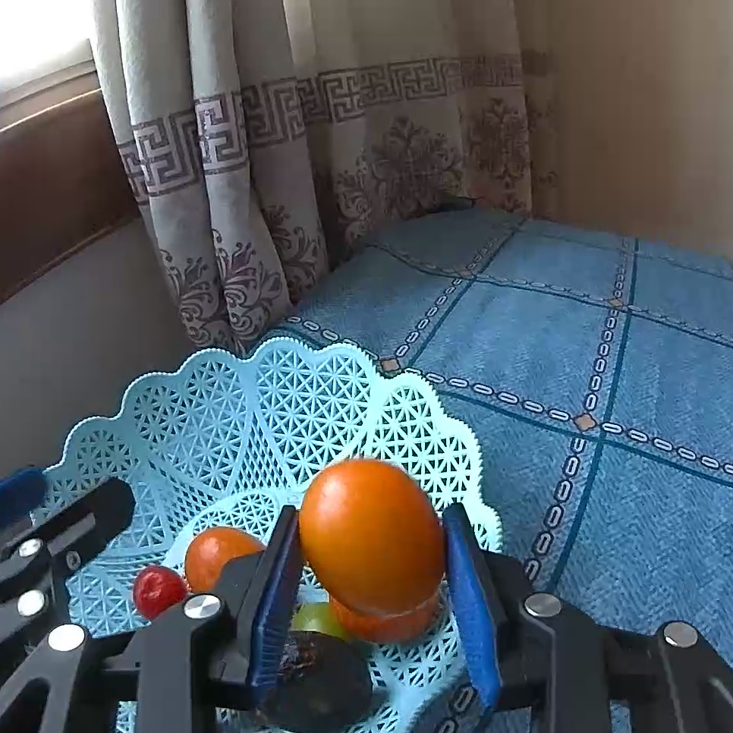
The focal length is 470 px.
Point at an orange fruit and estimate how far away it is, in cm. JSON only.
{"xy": [370, 529], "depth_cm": 9.8}
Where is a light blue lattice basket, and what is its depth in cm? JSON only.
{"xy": [223, 440], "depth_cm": 24.8}
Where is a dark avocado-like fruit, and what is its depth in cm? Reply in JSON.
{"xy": [324, 687], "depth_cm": 12.2}
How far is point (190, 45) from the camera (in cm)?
19.6
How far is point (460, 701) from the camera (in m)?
0.151
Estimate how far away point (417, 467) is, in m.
0.207
